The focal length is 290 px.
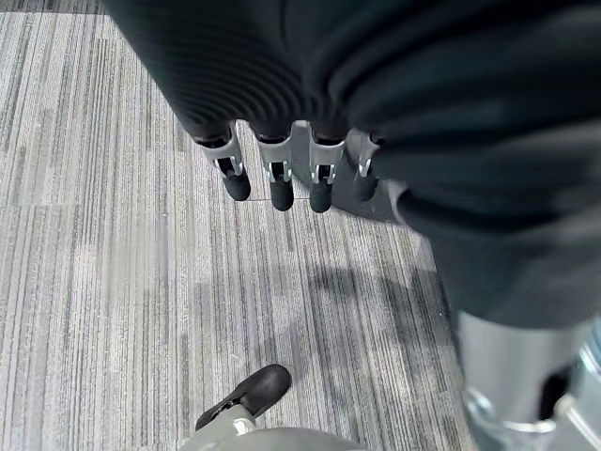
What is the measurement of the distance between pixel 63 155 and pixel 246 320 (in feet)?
1.627

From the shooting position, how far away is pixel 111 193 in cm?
58.6

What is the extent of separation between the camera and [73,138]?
601 millimetres

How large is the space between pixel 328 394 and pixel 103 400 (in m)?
0.387

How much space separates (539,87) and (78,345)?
65.2 cm

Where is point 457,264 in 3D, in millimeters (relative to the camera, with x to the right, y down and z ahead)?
(35, 5, 68)

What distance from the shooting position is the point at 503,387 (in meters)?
0.099

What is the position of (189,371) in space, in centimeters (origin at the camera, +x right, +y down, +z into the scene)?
(-21.0, 23.0, 52.5)

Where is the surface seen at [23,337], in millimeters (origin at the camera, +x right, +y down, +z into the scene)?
(-473, 158, 484)

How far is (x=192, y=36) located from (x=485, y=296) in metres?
0.083

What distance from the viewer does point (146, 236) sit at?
22.70 inches

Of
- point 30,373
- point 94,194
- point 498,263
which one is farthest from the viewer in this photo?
point 94,194

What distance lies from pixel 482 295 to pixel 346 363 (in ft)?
1.866

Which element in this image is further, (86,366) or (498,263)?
(86,366)

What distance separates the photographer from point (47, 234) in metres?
0.538

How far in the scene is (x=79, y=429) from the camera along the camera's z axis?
1.528 ft

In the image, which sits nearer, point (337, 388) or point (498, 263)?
point (498, 263)

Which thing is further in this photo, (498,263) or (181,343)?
(181,343)

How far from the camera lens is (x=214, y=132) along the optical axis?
92 millimetres

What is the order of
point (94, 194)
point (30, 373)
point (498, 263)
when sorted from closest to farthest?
point (498, 263), point (30, 373), point (94, 194)

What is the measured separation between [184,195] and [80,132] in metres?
0.249

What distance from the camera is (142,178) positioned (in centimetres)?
60.8

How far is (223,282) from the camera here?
58.2 centimetres
